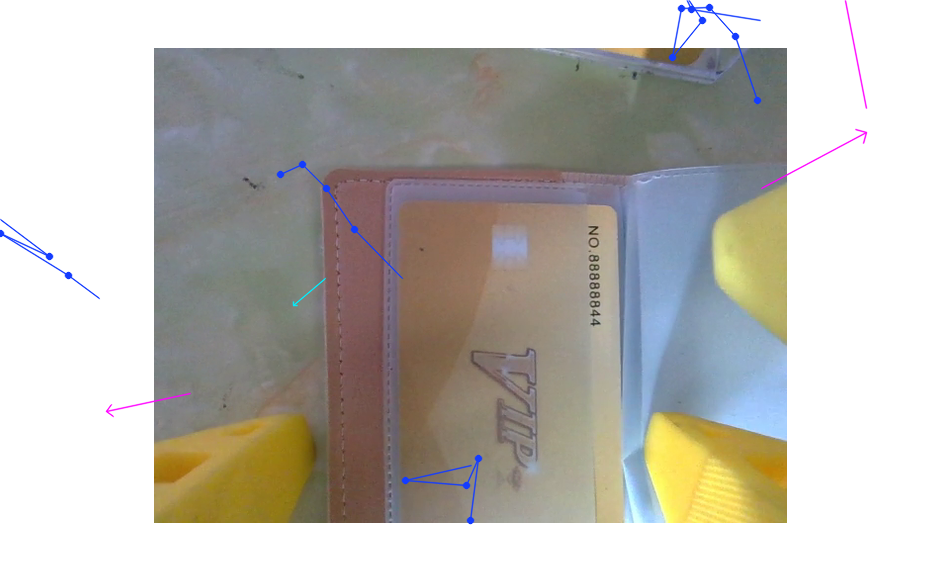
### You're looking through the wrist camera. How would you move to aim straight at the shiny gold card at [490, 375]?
0.2in to the right, then 0.2in up

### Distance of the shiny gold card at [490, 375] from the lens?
3.8in

